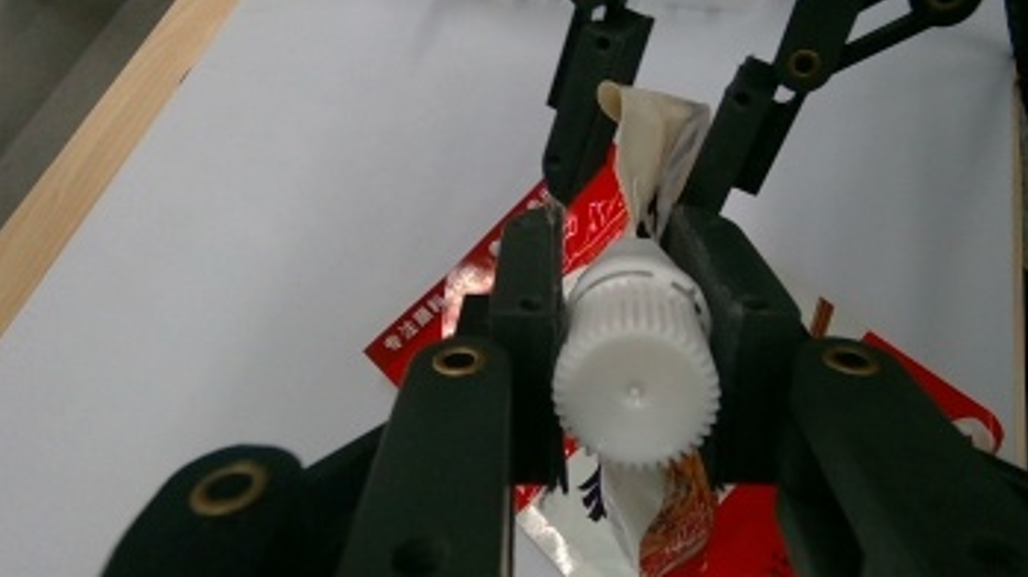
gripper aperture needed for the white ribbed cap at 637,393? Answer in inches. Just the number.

0.7

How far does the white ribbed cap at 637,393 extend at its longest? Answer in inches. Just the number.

1.2

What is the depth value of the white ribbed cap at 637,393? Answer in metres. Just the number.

0.077

